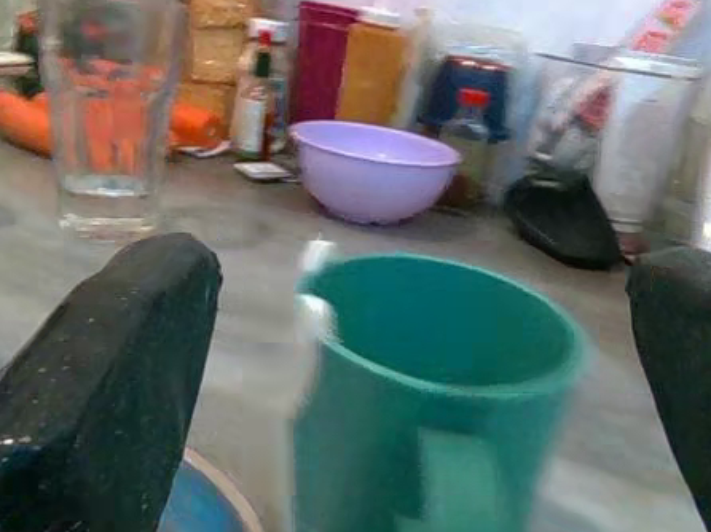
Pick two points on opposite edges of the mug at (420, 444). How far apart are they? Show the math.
Actual size ≈ 6.7 cm
Edge pixels: (292, 431), (547, 457)
Size in pixels = √((547 - 292)² + (457 - 431)²) = 256 px
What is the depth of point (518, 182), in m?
0.55
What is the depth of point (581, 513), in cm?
23.9
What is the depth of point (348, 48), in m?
0.59
